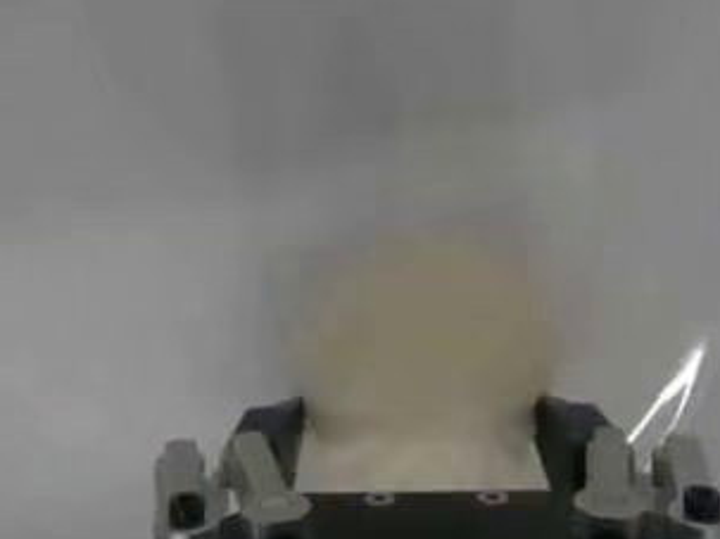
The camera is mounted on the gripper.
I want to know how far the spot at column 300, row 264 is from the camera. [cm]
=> Estimated at 22.6 cm.
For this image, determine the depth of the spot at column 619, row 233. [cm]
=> It's 25.1 cm away.
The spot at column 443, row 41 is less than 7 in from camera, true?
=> no
